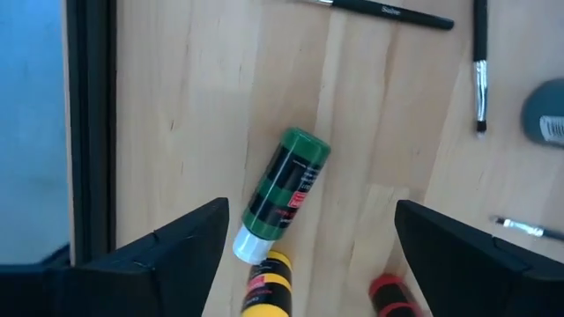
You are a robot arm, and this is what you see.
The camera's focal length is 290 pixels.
Q: If the green bottle at (284,190) were packed so it is in the same image column as the red bottle at (387,295), would that mean pushing it right?
A: yes
Q: Starting at the red bottle at (387,295) and applying the offset to the yellow bottle at (268,289) twice, on which side of the yellow bottle at (268,289) do you land, right or left?
A: left
